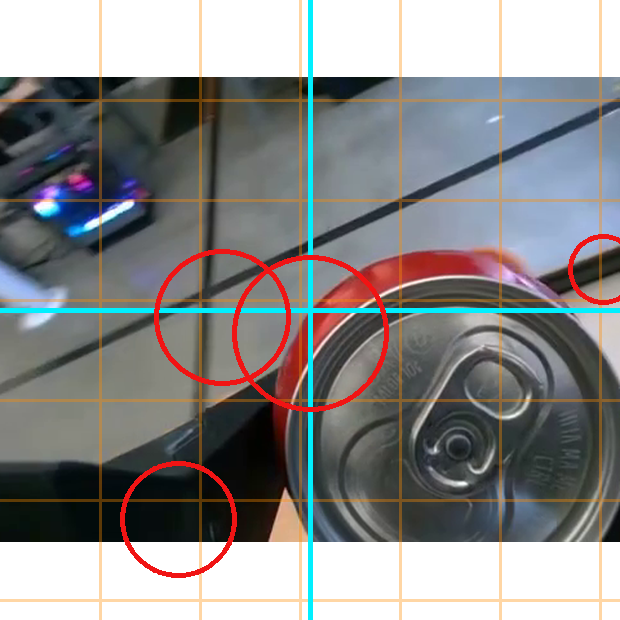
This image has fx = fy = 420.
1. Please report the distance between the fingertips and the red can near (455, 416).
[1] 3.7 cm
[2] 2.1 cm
1
